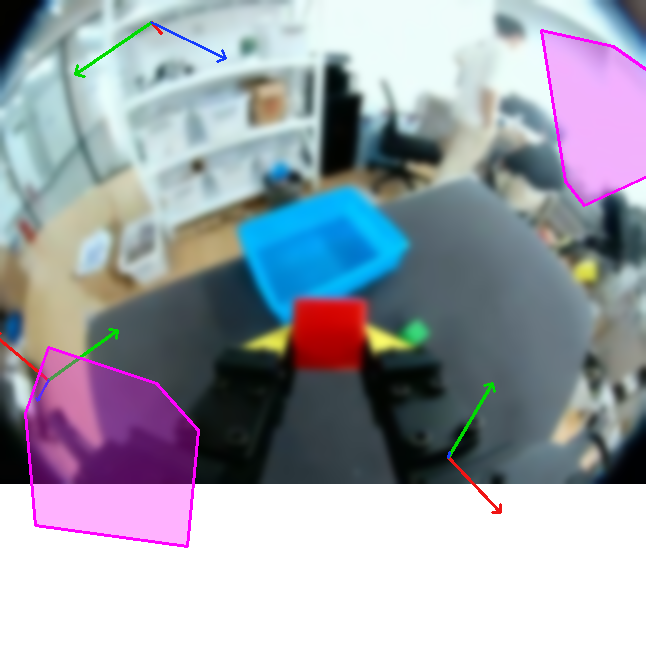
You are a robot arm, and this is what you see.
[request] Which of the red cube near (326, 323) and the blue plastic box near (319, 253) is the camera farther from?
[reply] The blue plastic box is deeper.
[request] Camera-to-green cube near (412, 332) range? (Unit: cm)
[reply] The camera is 29.4 centimeters from the green cube near (412, 332).
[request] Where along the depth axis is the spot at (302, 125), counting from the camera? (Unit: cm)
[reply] Looks like 129.5 centimeters.
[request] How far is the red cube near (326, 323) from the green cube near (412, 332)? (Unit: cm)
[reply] That's roughly 24.7 centimeters.
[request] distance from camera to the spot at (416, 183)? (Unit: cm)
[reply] 190.8 centimeters or so.
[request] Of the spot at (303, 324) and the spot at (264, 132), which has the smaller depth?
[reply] the spot at (303, 324)
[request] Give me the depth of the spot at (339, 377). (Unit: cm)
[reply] I'd estimate 27.5 centimeters.
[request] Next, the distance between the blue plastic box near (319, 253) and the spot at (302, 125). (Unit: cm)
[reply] roughly 116.2 centimeters
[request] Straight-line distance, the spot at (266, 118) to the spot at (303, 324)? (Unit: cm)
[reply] That's roughly 134.5 centimeters.
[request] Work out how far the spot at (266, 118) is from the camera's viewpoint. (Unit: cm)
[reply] Depth: 116.8 centimeters.
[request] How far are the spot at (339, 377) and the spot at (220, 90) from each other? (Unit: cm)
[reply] Straight line: 168.3 centimeters.
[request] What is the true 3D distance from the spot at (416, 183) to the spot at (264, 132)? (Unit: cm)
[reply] Somewhere around 138.2 centimeters.
